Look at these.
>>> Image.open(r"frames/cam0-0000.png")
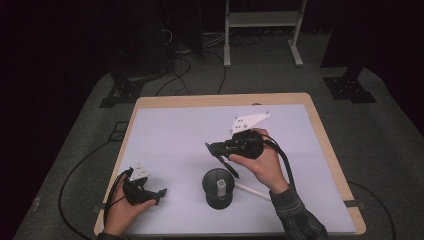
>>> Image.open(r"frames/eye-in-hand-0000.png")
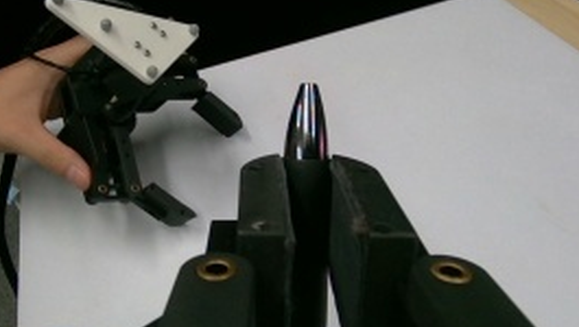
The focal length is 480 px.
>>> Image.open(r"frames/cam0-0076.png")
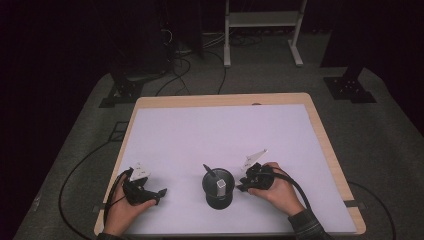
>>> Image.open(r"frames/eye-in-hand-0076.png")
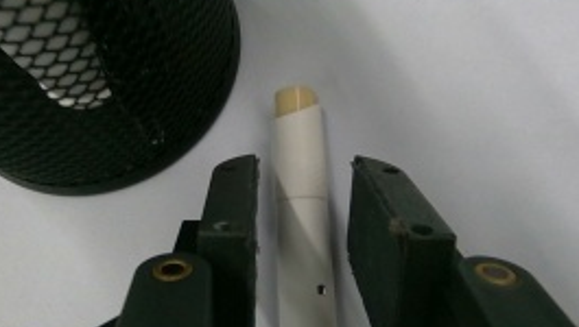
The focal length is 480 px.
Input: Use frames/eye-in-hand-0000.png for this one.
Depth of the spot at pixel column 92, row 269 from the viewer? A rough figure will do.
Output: 318 mm.
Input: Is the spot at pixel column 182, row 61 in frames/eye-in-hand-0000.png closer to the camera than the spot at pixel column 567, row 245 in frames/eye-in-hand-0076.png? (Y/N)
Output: N.
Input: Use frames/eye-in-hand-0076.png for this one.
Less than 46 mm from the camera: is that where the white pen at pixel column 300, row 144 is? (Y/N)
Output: N.
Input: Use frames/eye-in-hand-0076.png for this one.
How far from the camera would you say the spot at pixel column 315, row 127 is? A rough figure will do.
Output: 116 mm.
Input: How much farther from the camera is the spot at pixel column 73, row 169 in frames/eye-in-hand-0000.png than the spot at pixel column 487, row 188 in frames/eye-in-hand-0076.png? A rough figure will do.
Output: 170 mm.
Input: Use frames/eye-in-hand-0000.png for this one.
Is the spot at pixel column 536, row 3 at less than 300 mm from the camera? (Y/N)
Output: N.
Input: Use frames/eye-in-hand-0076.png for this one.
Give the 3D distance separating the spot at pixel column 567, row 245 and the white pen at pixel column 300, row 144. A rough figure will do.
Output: 67 mm.
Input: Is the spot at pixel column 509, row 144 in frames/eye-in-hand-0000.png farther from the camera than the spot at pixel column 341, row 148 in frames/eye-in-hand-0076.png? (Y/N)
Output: Y.
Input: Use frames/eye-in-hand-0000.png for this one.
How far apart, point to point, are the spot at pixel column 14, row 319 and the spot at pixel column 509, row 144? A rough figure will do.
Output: 1044 mm.
